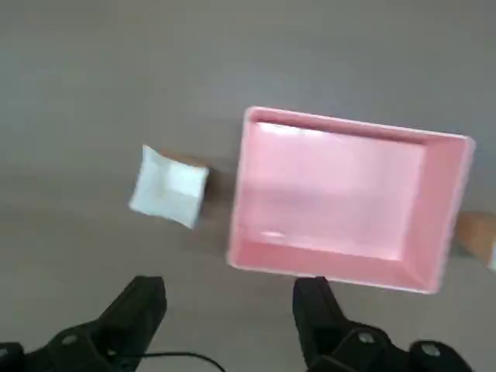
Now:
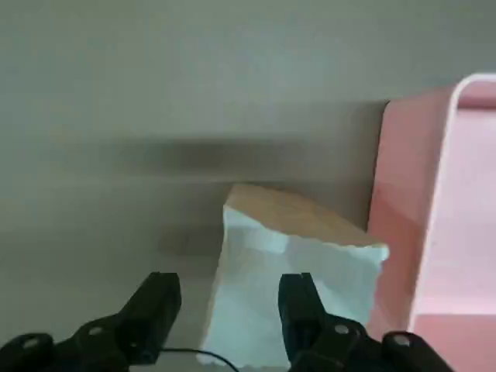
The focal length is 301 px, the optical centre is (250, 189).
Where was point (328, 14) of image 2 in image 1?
[225, 74]
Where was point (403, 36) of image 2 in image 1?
[263, 87]
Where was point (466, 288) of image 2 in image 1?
[304, 232]
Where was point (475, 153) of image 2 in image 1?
[304, 152]
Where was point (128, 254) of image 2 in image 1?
[115, 188]
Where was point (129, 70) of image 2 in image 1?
[127, 93]
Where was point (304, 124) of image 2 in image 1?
[211, 127]
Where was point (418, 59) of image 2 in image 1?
[271, 99]
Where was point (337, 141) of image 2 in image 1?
[228, 137]
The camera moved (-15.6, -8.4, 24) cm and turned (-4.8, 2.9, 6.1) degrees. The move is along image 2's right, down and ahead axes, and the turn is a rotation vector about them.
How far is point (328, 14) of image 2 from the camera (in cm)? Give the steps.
In image 1: (225, 74)
Lens distortion: small
With the camera's turn undone = (225, 74) rotated by (4.8, -2.9, -6.1) degrees = (194, 48)
Shift in x = 194 − 328 = -134 px
Pixels from centre = 194 − 250 = -56 px
Depth = (focal length × move right − pixels from centre × move ahead) / shift = (301 × (-15.6) − (-56) × 24) / (-134) = (-4695.6 − (-1344)) / (-134) = -3351.6 / (-134) = 25.0 cm
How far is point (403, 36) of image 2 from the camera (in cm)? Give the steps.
In image 1: (263, 87)
Lens distortion: small
With the camera's turn undone = (263, 87) rotated by (4.8, -2.9, -6.1) degrees = (235, 58)
Shift in x = 235 − 403 = -168 px
Pixels from centre = 235 − 250 = -15 px
Depth = (focal length × move right − pixels from centre × move ahead) / shift = (301 × (-15.6) − (-15) × 24) / (-168) = (-4695.6 − (-360)) / (-168) = -4335.6 / (-168) = 25.8 cm
